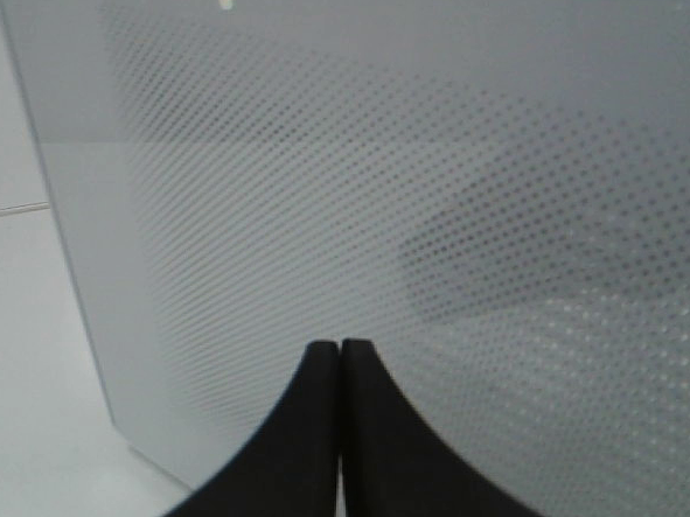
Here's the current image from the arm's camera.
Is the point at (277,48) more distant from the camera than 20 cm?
No
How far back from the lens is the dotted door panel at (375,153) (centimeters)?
11.2 cm or so.
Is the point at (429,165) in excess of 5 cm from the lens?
Yes
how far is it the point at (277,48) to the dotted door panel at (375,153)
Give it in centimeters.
Straight line: 2.8 cm.
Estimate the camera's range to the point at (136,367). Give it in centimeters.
Estimated at 20.1 cm.
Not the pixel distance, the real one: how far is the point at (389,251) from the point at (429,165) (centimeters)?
Roughly 2.2 cm in a straight line.
